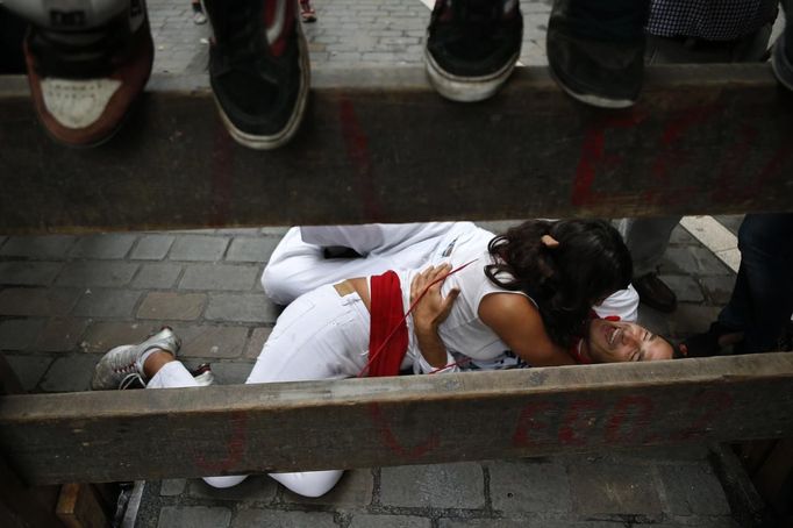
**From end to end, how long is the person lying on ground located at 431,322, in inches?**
58.3 in

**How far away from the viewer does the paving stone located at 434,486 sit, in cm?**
200.7 cm

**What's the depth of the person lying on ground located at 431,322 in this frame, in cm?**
198.5 cm

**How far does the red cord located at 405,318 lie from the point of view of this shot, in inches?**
80.4 in

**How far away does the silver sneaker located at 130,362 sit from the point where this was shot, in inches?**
84.2 in

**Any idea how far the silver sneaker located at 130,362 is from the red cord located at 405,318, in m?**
0.816 m

